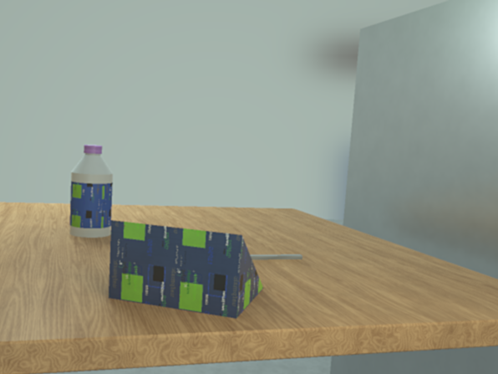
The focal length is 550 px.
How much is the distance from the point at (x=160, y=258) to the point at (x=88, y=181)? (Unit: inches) 14.6
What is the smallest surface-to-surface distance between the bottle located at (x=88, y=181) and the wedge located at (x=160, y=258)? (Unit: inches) 9.4
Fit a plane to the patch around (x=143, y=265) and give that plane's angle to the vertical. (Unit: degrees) 0
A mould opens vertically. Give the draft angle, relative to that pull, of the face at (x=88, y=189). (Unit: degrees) 0
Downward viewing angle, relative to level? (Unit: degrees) 5
